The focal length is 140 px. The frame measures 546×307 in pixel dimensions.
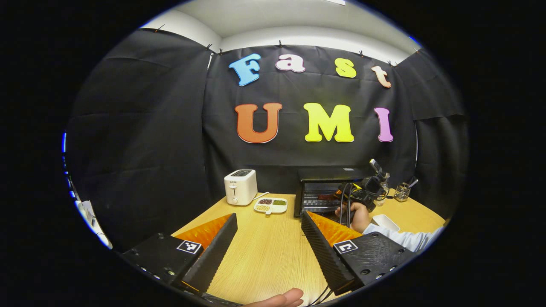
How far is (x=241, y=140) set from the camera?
0.840 m

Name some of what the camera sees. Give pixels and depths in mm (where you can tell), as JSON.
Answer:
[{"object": "oven", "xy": [324, 176], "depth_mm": 476}, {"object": "cup holder", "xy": [402, 192]}, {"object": "white divided dish", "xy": [271, 205], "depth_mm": 572}, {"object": "white toaster", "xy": [240, 186], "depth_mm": 570}, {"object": "white tray", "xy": [383, 221]}, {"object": "wooden table", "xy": [264, 251], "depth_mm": 299}]

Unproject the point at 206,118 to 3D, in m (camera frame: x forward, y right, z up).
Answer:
(0.798, -0.429, 0.280)

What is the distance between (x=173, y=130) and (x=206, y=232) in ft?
2.342

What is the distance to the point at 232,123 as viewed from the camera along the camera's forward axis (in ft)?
2.734

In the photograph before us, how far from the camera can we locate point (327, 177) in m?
0.469

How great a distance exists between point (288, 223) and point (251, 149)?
0.547m

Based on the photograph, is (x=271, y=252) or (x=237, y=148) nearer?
(x=271, y=252)

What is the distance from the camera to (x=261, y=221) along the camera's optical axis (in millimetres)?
472

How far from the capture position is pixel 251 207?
0.581 meters

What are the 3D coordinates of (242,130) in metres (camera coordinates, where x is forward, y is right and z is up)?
(0.841, -0.183, 0.184)

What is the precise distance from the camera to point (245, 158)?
2.773ft

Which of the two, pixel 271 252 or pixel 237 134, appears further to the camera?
pixel 237 134

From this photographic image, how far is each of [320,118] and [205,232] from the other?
0.868 meters

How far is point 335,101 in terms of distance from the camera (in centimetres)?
78.5

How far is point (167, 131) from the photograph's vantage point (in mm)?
546

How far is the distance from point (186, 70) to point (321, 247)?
1.024 m

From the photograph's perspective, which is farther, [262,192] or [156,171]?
[262,192]
